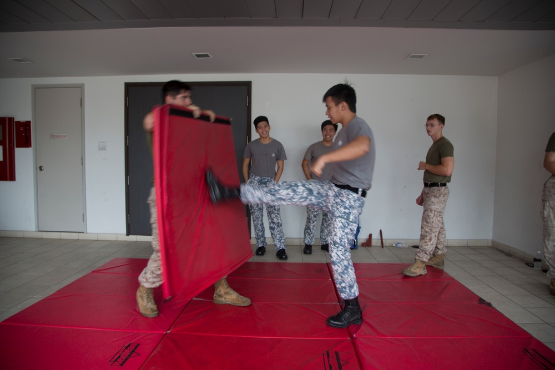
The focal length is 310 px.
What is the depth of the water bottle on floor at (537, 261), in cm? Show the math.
Edge pixels: (538, 250), (537, 269)
Physical span ≈ 22.7 cm
Span in the image = √((538 - 537)² + (269 - 250)²) = 19 px
Distance from the camera = focal length × physical span / span in the image = 310 × 22.7 / 19 = 370.4 cm
